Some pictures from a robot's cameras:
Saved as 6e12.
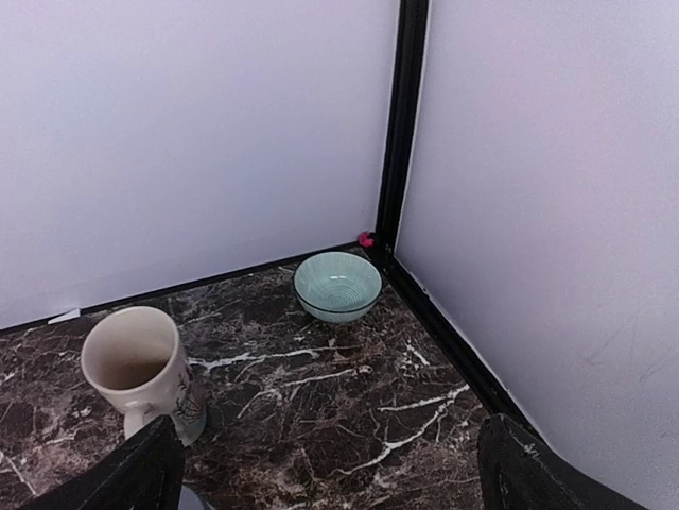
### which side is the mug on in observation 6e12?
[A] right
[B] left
B

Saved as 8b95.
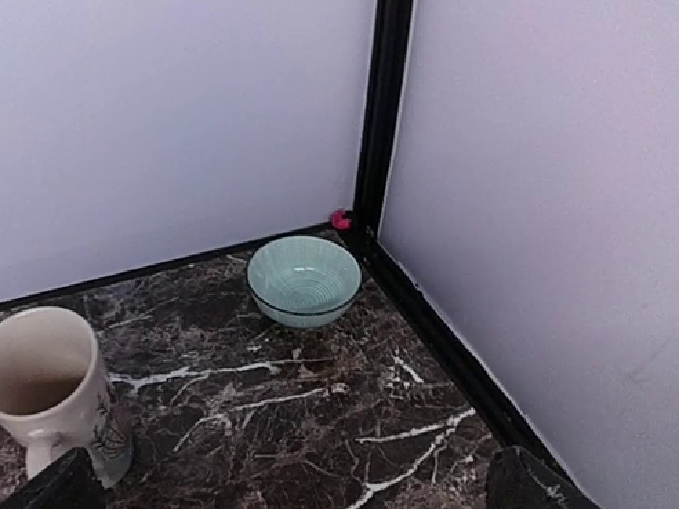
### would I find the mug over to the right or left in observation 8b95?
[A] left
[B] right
A

